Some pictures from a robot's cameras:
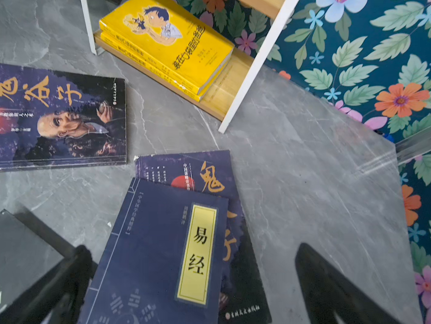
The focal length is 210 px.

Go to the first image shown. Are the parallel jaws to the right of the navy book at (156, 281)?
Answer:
Yes
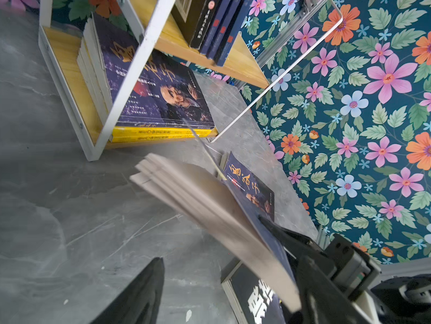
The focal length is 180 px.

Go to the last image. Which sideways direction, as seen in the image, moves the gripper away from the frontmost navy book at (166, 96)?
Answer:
right
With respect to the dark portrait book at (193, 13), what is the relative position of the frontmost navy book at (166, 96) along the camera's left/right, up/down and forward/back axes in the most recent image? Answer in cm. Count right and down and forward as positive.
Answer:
(-8.4, 1.9, 16.0)
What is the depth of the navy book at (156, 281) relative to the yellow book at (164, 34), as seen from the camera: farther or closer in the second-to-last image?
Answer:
closer
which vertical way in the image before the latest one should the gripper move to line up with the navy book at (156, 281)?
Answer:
down
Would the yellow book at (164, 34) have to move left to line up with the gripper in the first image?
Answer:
No
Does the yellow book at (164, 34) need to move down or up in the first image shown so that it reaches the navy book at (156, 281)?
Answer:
down
